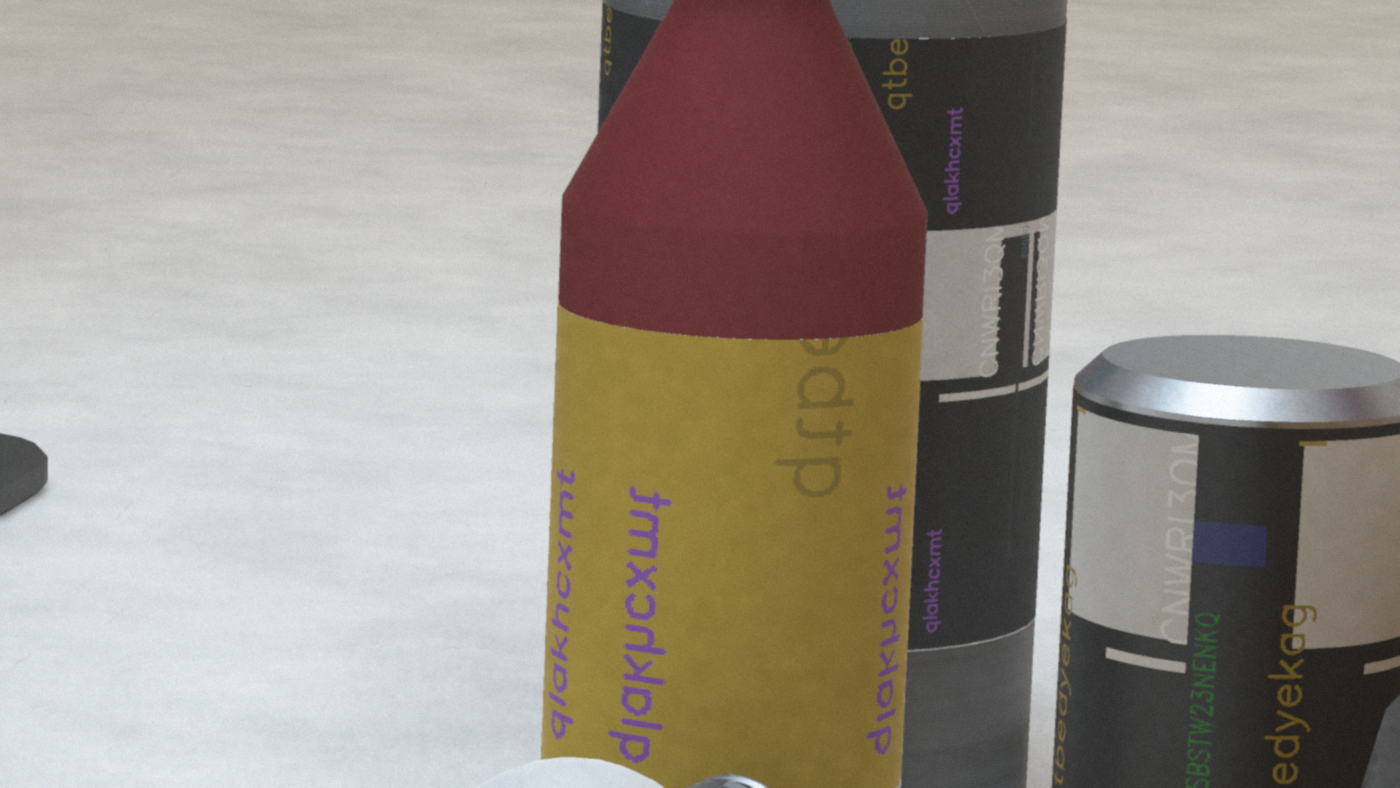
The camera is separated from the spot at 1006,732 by 43.3 inches.
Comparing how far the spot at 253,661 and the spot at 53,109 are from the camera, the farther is the spot at 53,109.
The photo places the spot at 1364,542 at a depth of 33.0 inches.
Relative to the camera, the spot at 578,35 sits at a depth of 91.3 inches.
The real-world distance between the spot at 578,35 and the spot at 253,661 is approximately 43.9 inches.
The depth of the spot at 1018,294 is 42.6 inches.
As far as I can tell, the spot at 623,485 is 39.4 inches from the camera.
